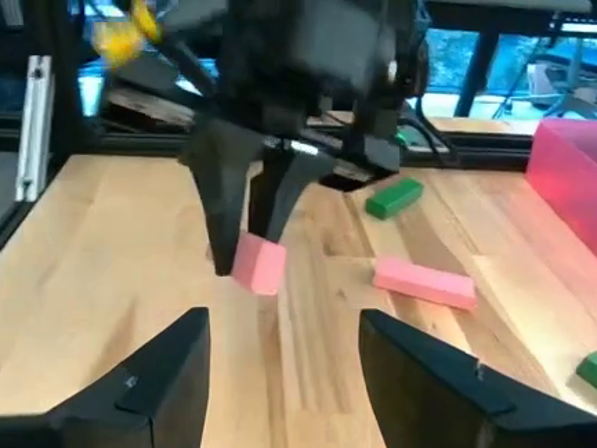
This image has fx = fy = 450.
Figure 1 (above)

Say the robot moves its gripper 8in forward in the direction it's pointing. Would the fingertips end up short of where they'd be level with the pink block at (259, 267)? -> No
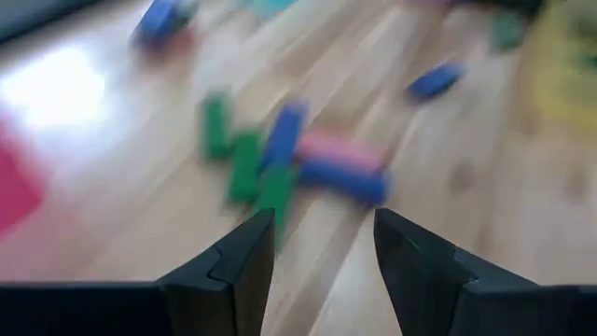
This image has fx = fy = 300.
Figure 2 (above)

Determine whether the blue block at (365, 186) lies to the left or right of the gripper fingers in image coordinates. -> Right
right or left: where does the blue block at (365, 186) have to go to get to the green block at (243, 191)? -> Left
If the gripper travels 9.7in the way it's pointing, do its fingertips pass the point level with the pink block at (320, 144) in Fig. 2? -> Yes
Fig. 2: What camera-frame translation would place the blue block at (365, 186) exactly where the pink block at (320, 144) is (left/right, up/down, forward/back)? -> 1.4in to the left, 1.4in up and 0.8in forward
